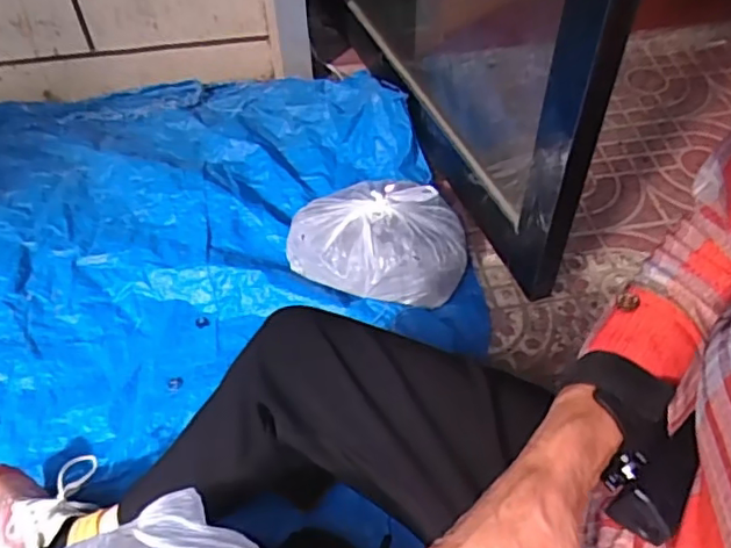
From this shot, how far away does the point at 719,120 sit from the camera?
138.0 cm

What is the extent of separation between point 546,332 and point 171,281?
591mm

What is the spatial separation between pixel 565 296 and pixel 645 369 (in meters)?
0.74

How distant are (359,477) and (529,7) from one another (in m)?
1.49

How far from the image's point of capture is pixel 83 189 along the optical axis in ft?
3.96

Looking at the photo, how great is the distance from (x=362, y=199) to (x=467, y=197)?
0.592ft

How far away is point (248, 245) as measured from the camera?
1107mm

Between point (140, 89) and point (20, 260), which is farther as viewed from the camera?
point (140, 89)

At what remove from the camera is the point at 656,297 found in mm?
372

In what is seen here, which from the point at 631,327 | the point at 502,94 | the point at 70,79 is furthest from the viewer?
the point at 502,94

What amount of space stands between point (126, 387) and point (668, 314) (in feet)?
2.58

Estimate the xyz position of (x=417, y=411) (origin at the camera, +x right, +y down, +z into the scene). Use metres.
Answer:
(0.043, 0.113, 0.547)

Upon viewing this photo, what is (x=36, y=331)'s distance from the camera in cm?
102.1

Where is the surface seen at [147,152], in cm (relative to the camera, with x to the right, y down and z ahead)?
(-41.5, -23.1, 126.8)

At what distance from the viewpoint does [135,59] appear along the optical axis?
4.380 ft

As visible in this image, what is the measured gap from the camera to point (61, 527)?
0.71m

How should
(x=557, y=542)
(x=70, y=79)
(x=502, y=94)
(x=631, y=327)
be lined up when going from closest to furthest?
1. (x=557, y=542)
2. (x=631, y=327)
3. (x=70, y=79)
4. (x=502, y=94)

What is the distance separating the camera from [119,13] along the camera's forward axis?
125.1cm

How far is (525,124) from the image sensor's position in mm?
1369

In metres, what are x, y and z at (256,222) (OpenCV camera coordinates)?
(-0.186, -0.088, 1.135)

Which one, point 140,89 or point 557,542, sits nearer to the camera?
point 557,542

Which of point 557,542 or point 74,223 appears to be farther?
point 74,223

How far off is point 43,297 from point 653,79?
1342 mm
